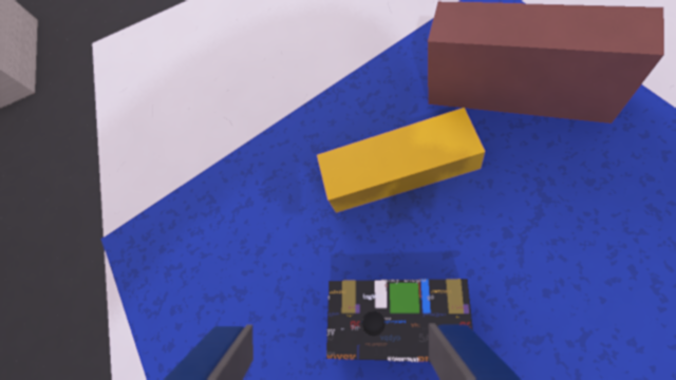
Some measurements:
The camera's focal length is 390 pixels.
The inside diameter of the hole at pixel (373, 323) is 1.4 cm.
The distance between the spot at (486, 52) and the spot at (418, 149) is 7.5 cm.
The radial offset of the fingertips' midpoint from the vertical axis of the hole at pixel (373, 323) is 1.4 cm.
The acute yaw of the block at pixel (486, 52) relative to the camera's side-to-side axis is 16 degrees.
